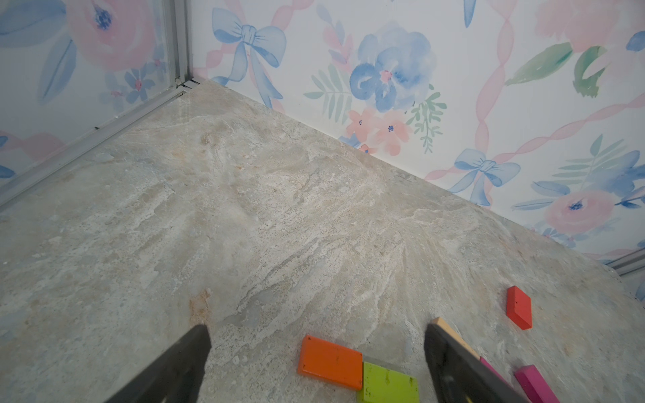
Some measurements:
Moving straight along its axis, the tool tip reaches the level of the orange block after 64 millimetres.
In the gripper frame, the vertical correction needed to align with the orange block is 130 millimetres down.
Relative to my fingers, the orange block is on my right.
